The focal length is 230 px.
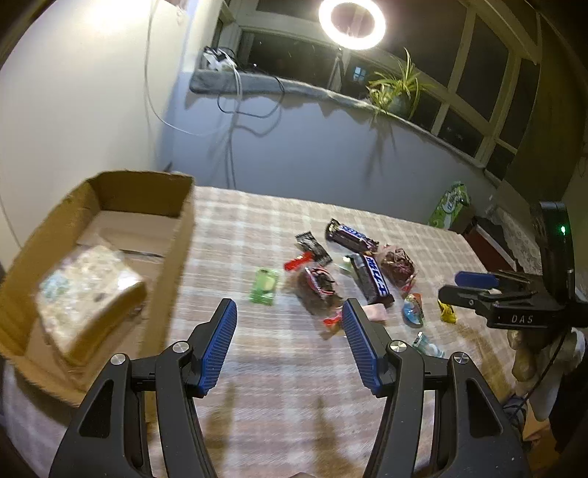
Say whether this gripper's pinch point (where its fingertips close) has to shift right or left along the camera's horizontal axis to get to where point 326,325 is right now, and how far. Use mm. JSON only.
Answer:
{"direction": "right", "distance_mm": 34}

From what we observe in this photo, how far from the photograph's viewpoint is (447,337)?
0.224m

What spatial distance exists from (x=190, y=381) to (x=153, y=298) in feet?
0.278

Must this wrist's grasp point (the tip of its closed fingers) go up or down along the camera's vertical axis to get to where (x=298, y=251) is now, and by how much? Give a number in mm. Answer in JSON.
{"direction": "up", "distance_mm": 25}

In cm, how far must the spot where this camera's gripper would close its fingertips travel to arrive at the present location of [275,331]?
8.0

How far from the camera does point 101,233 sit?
0.691 ft

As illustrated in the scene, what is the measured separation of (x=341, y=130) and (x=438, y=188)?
538 mm

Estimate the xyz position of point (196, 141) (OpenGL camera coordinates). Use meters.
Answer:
(-0.308, 0.337, -0.645)

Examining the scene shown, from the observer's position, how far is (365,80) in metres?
1.111

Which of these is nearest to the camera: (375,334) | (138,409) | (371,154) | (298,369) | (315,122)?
(138,409)

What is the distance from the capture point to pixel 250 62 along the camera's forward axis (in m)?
1.039

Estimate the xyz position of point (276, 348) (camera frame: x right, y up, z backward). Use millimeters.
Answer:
(-12, -91, -182)

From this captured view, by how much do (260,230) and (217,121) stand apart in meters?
0.519

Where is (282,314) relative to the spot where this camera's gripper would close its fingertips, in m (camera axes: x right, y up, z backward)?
(-0.007, -0.033, -0.082)

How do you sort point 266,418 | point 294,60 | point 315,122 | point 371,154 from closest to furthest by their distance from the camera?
point 266,418
point 315,122
point 371,154
point 294,60

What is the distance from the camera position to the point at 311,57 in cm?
103.5

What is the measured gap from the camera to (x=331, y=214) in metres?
0.373

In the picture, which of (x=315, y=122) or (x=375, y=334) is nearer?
(x=375, y=334)

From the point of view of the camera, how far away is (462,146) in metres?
1.418

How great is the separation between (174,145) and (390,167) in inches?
30.95

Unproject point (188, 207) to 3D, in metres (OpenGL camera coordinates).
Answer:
(-0.102, 0.037, -0.210)

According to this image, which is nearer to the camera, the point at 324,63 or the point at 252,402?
the point at 252,402

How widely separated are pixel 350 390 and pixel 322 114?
716 millimetres

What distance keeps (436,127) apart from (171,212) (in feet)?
6.202

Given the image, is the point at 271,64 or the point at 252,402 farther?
the point at 271,64

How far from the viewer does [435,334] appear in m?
0.226

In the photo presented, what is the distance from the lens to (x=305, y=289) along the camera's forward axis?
0.224 meters
